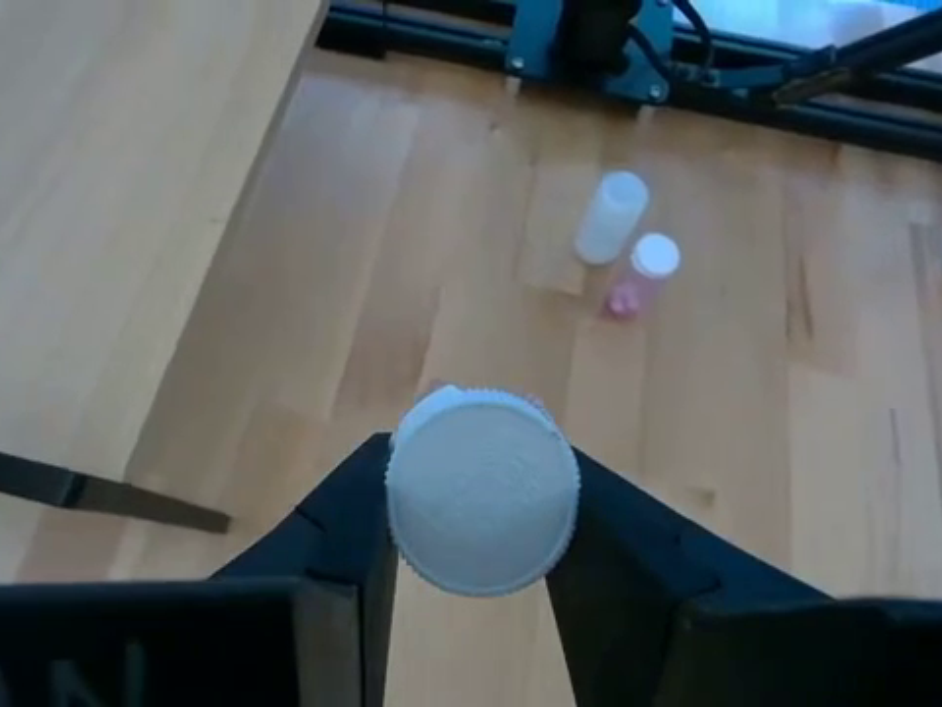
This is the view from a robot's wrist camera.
(1) the bottle @ <621, 199> broader than 52 millimetres
Reply YES or NO.
Solution: NO
(2) Can the hand, opened 50 millimetres, get around the pale bluish-white cap @ <481, 464>? Reply YES or NO.
Solution: YES
(3) I'd like the real length of the bottle @ <621, 199>, please. Roughly is fine. Spell it out.
Solution: Sixty-five millimetres
